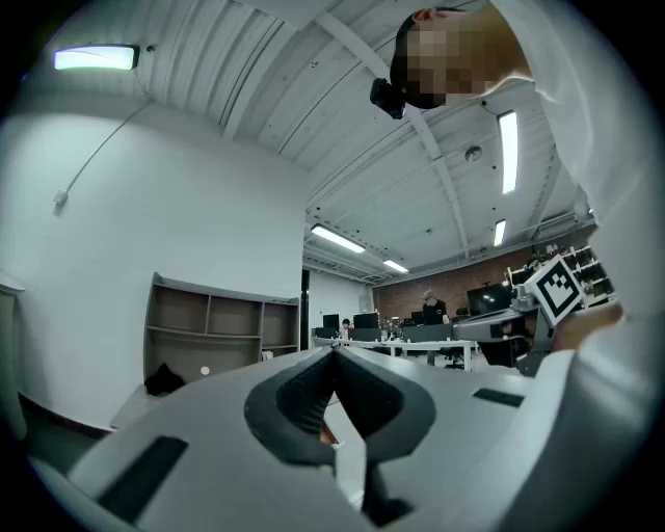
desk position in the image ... (218, 328)
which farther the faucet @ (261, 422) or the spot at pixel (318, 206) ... not in frame
